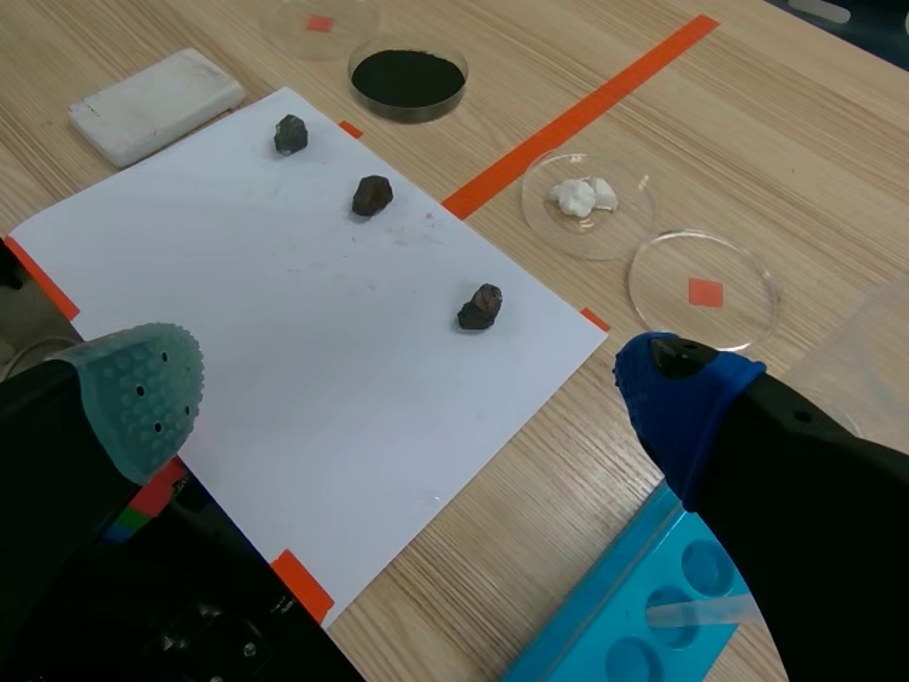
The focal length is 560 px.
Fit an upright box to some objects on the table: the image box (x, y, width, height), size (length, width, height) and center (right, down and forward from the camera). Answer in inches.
white paper sheet: [13, 90, 592, 535], [11.6, 8.1, 0.6], [-3.6, -1.3, 12.6] in

